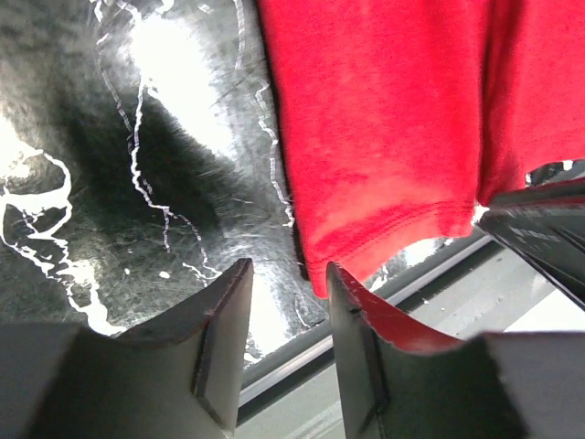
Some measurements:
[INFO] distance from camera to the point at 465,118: 7.1 in
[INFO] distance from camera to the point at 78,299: 5.4 in
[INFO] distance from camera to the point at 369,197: 7.1 in
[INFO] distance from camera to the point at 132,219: 5.4 in
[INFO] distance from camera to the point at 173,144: 5.2 in
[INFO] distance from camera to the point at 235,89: 5.3 in
